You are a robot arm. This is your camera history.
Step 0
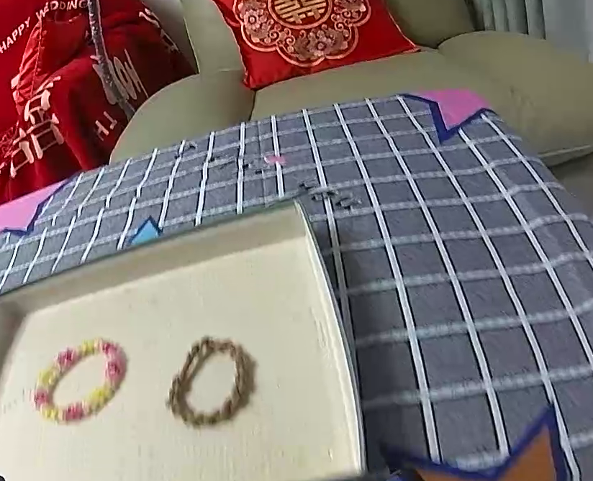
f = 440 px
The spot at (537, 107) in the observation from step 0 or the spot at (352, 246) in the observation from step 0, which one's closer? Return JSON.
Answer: {"result": "spot at (352, 246) in the observation from step 0"}
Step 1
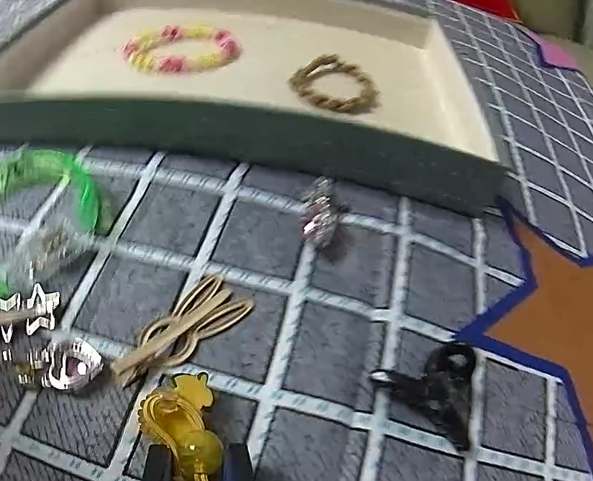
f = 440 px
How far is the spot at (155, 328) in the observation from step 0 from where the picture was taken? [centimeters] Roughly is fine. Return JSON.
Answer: {"result_cm": 30}
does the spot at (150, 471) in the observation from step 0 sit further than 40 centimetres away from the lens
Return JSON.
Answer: {"result": false}
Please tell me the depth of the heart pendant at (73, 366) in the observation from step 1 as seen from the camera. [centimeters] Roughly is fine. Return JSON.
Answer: {"result_cm": 13}
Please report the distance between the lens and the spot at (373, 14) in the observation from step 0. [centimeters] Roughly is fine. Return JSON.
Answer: {"result_cm": 93}
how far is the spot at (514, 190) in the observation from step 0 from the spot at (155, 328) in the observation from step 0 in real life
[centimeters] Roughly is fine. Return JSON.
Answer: {"result_cm": 31}
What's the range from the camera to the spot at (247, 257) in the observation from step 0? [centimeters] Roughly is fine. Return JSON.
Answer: {"result_cm": 34}
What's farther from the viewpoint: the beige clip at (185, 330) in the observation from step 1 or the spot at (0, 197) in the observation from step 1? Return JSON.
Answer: {"result": "spot at (0, 197) in the observation from step 1"}
